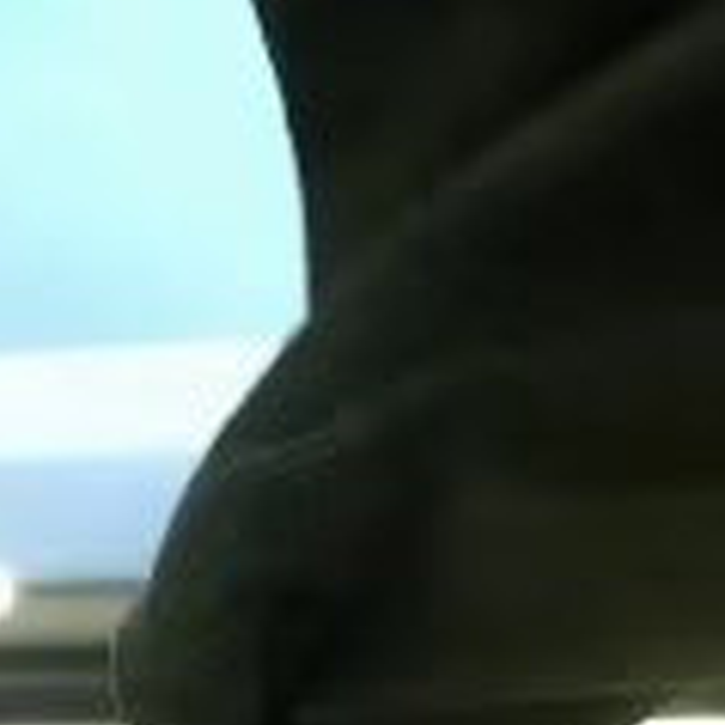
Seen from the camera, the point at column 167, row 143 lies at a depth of 25.6 cm.
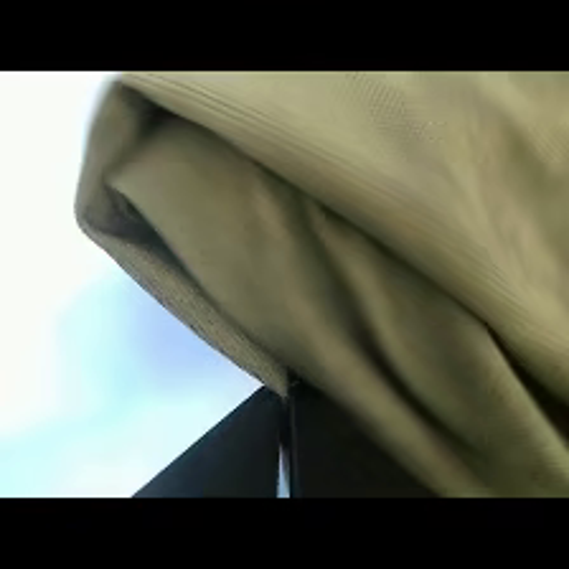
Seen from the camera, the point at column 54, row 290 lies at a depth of 17.6 cm.
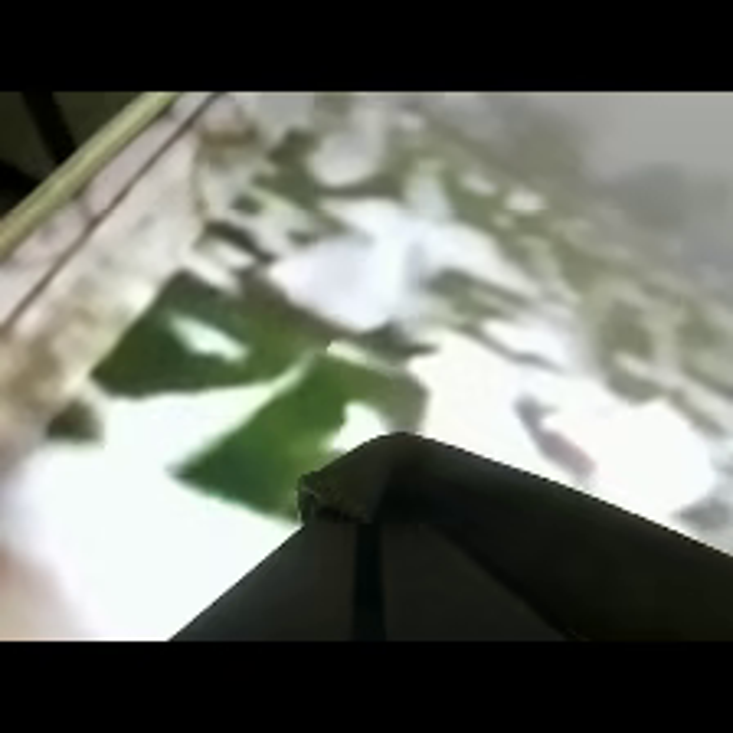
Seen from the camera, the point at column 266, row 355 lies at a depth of 46.8 cm.
